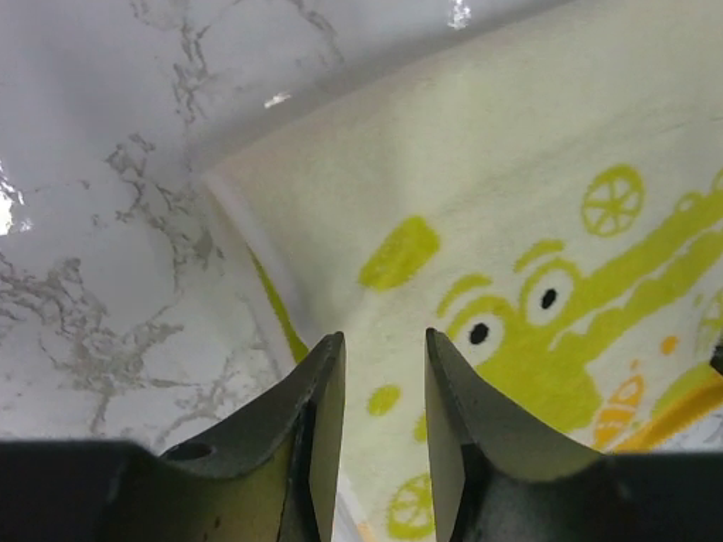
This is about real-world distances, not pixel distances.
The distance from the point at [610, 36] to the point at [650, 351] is 15.6 centimeters.
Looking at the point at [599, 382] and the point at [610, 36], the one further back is the point at [599, 382].
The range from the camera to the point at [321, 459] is 10.4 centimeters.
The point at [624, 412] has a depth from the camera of 27.7 centimeters.
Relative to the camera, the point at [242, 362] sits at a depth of 18.5 centimeters.
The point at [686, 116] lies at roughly 21.9 centimeters from the camera.
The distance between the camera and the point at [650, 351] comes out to 26.8 centimeters.
